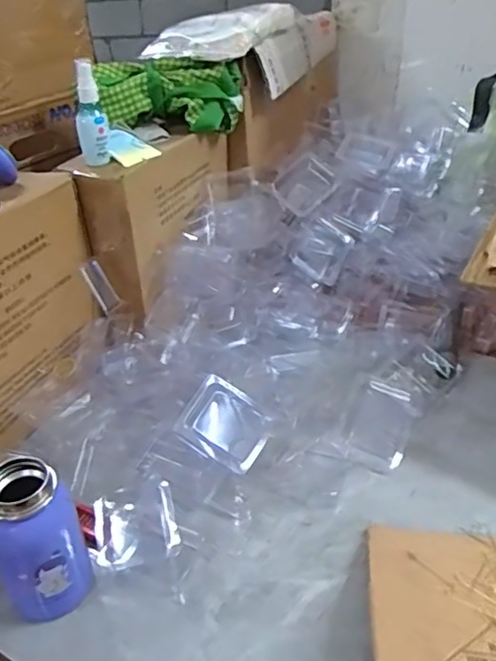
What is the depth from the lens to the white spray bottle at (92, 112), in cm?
69.2
